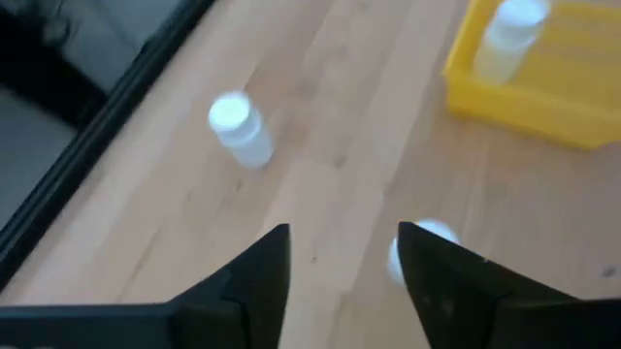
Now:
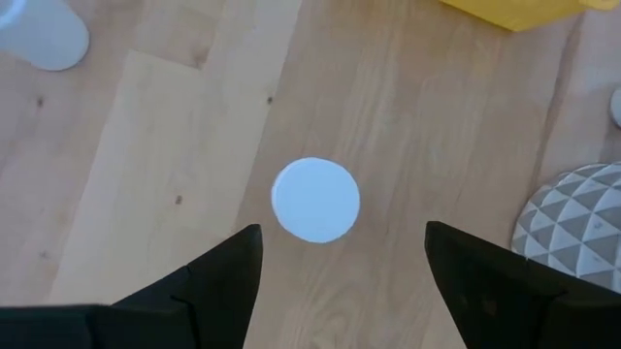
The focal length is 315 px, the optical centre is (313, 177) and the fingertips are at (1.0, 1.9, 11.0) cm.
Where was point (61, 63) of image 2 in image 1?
[256, 164]
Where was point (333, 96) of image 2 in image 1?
[434, 190]
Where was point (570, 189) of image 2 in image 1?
out of view
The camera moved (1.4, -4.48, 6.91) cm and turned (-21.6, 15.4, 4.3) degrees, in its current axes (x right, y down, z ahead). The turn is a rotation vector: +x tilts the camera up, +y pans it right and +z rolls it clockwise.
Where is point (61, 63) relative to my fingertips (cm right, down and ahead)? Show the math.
Match in image 1: (256, 164)
Lens distortion: small
Without the rotation = (256, 164) rotated by (21.6, -15.4, -4.3) degrees = (144, 38)
Shift in x = 144 - 61 = 83 px
Pixels from centre = 144 - 313 = -169 px
Depth = (focal length * move right - pixels from centre * move ahead) / shift = (315 * 1.4 - (-169) * 6.91) / 83 = (441 - (-1167.79)) / 83 = 1608.79 / 83 = 19.4 cm
Right of the camera: about -15.7 cm
Down from the camera: about -7.1 cm
Offset = (right, down, depth) - fingertips = (-15.7, -7.1, 19.4) - (1.0, 1.9, 11.0) = (-16.7, -9.0, 8.4) cm
Between the fingers? no
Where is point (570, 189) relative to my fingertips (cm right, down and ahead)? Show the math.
Match in image 1: out of view, so can't triangulate
Depth: about 18.3 cm
Right of the camera: about 15.1 cm
Down from the camera: about 0.7 cm
Offset = (right, down, depth) - fingertips = (15.1, 0.7, 18.3) - (1.0, 1.9, 11.0) = (14.1, -1.2, 7.3) cm
Between the fingers? no
